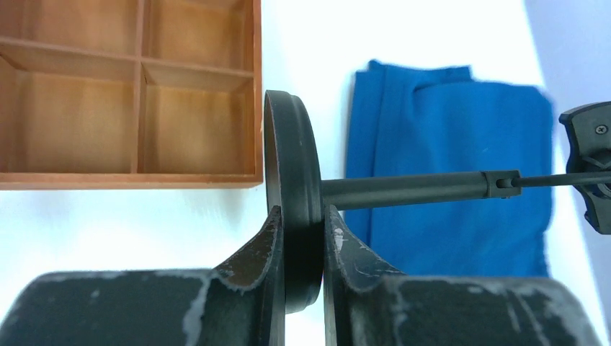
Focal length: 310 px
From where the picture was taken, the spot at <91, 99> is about 237mm away.
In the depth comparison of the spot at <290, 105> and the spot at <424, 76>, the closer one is the spot at <290, 105>.
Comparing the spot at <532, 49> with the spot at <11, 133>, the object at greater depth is the spot at <532, 49>.
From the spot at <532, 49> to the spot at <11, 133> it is 638mm.
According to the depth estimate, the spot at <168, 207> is 255mm from the camera.
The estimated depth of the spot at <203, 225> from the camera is 263mm.
